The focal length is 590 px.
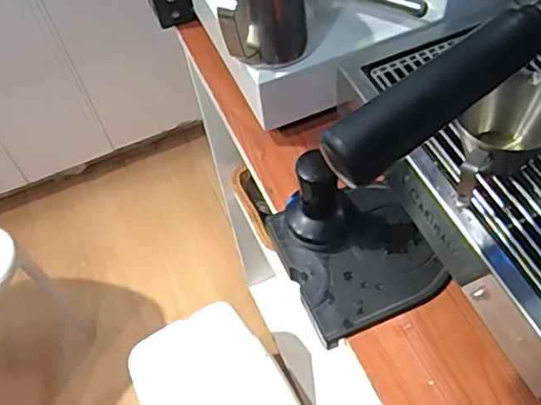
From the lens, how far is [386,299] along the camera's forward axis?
18.07 inches

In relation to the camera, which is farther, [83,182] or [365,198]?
[83,182]

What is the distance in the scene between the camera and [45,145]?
64.42 inches

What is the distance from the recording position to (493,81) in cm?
28.4

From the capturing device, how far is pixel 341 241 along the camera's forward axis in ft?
1.61

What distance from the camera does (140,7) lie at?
150.3 cm

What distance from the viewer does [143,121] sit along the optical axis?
5.573ft

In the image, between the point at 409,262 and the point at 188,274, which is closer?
the point at 409,262

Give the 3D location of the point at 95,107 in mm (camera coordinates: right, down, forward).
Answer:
(-483, -262, 1634)

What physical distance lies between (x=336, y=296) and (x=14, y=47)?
4.194ft

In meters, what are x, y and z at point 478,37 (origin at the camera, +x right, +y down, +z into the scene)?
(0.101, -0.081, 0.283)

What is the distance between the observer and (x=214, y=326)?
111.5 cm

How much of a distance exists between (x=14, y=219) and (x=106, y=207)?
0.25 m

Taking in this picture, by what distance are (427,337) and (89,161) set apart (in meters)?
1.44

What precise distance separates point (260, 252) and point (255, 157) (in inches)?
32.12

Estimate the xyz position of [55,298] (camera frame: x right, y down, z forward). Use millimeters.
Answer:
(-555, 249, 1531)

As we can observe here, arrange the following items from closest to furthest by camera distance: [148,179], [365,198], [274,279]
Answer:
[365,198]
[274,279]
[148,179]

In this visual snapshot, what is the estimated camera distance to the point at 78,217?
1668mm

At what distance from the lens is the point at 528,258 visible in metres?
0.36

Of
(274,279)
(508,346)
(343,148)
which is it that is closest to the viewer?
(343,148)

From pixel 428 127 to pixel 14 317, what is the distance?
4.892 feet

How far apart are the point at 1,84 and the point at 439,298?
1.37 m
